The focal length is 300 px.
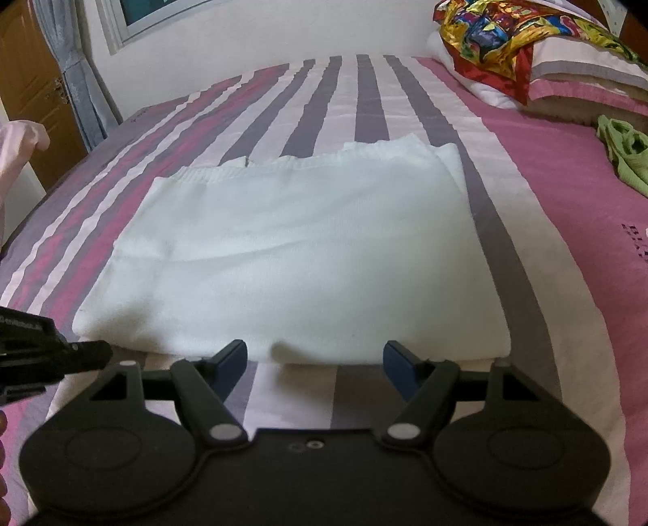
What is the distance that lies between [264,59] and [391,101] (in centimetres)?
82.4

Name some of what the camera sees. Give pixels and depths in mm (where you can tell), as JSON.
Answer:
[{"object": "green garment", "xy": [624, 149]}, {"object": "striped bedspread", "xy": [357, 89], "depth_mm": 595}, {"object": "white knitted garment", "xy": [292, 251], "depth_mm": 257}]

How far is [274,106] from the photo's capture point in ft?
1.93

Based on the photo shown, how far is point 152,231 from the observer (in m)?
0.32

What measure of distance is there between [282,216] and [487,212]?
205 millimetres

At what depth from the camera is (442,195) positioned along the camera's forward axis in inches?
10.87

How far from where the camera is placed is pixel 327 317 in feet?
0.68

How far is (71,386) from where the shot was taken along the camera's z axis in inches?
7.54

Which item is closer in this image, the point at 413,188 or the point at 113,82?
the point at 413,188

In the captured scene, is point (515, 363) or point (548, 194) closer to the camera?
point (515, 363)

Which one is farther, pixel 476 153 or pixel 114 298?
pixel 476 153

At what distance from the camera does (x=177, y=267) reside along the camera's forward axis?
10.66 inches

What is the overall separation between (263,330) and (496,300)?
0.561 ft

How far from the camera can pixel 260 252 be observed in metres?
0.26

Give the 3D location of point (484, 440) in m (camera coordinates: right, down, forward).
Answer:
(0.035, 0.035, 0.048)

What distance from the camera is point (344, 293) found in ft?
0.72

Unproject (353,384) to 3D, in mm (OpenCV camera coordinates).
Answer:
(22, 67, 172)

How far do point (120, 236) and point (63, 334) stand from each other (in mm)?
148
